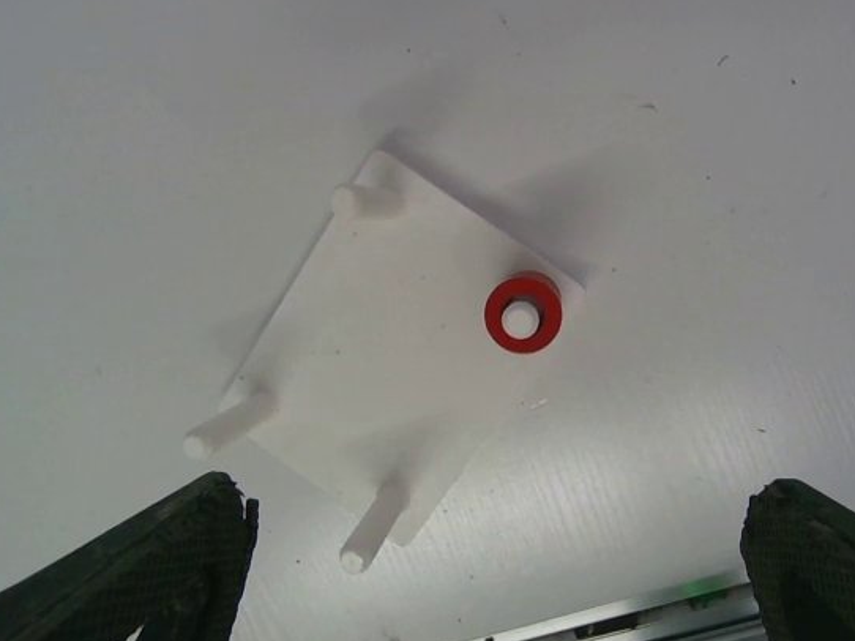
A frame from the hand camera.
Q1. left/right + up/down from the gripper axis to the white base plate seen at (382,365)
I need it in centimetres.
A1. left by 5.2, down by 9.0

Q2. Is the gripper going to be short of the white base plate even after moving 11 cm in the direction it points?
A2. Yes

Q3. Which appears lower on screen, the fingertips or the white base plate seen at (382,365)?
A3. The fingertips

